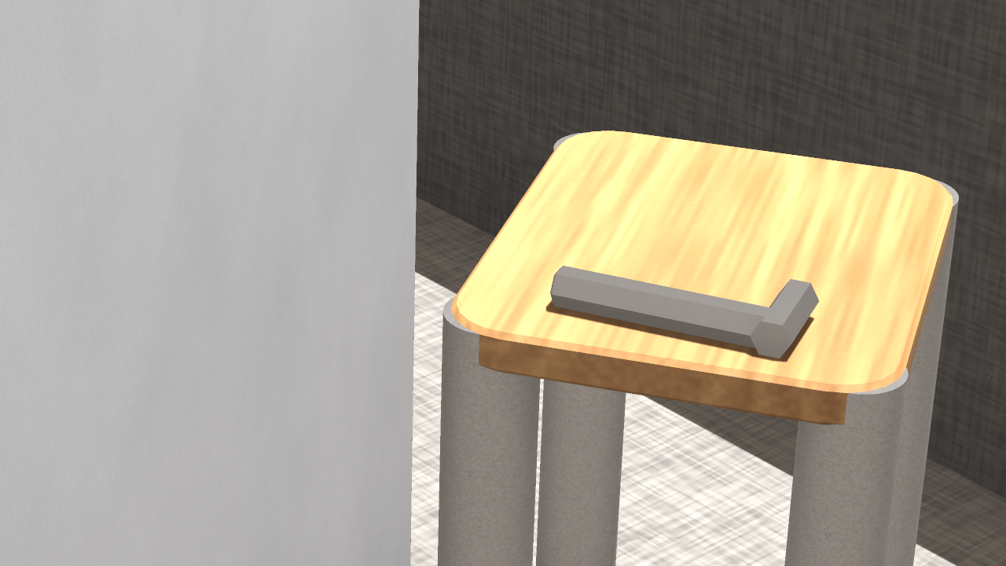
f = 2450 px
Estimate the distance between the camera and the hex key at (688, 309). Use centimeters. Roughly is fine.
42 centimeters

If I drew a straight line from point (954, 524) to the hex key at (688, 309), how long would it be (centimeters)? Roughly is fine.
21 centimeters

Judge whether point (54, 83) lies more than 60 centimeters away from the camera. (Y/N)
N

